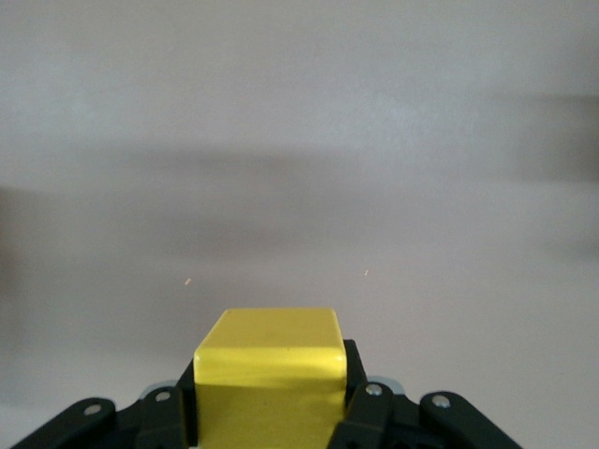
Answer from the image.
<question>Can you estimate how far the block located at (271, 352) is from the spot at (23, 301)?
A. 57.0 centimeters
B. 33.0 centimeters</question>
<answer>A</answer>
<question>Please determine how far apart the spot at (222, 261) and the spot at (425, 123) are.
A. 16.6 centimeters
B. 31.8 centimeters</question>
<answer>B</answer>
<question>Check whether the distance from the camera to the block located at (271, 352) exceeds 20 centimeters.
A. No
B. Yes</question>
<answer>A</answer>
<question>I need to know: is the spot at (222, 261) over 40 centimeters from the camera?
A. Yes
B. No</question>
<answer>A</answer>
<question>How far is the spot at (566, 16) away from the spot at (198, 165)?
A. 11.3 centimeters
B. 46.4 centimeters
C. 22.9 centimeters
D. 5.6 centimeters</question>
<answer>B</answer>
